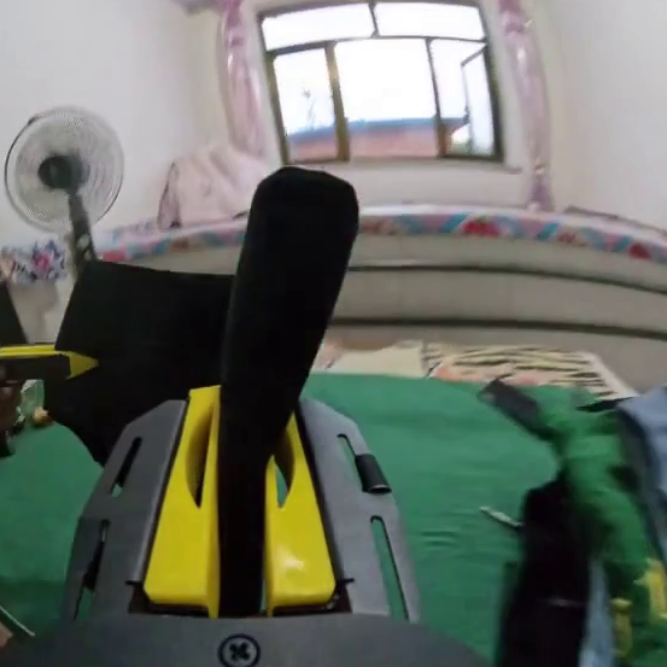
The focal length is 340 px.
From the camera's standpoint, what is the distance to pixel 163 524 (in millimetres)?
58

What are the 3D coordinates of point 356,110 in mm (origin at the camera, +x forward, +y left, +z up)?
(3097, -330, 2208)

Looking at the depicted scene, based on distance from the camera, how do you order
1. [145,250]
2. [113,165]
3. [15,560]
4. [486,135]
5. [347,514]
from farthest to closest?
[486,135]
[145,250]
[113,165]
[15,560]
[347,514]

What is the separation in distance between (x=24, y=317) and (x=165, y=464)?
1692mm

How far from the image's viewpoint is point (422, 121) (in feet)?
10.093

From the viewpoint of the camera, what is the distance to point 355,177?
3159 millimetres

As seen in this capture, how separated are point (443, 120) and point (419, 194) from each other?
83.2 centimetres

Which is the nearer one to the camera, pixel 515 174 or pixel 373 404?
pixel 373 404

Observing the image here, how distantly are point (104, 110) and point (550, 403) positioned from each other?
2757 mm

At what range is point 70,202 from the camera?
1.055 metres

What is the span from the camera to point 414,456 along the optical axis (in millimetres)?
596

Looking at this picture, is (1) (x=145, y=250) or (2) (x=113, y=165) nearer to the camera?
(2) (x=113, y=165)

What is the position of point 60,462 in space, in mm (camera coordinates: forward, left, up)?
(556, 603, -274)

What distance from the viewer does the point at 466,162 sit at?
307.9 cm

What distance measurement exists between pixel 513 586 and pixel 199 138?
3635mm

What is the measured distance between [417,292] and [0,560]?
1.548 metres

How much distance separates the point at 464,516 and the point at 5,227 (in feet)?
6.402

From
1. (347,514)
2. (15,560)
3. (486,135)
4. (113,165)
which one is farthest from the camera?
(486,135)

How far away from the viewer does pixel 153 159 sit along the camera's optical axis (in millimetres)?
2254

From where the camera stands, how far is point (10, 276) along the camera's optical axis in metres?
1.023

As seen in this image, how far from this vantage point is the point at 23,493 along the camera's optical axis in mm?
453

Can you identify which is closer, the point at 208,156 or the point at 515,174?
the point at 208,156

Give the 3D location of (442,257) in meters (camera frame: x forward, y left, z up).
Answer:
(1.356, -0.438, 0.306)
